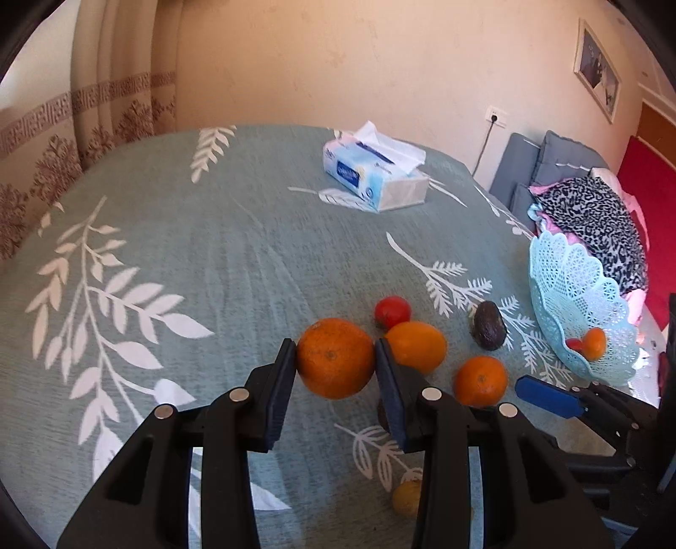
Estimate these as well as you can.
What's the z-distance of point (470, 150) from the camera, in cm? 115.7 centimeters
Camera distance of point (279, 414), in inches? 3.2 inches
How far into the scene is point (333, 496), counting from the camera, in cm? 10.5 centimeters
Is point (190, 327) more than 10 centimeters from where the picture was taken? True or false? true
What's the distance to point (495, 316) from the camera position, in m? 0.183 meters
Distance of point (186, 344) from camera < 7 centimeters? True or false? false
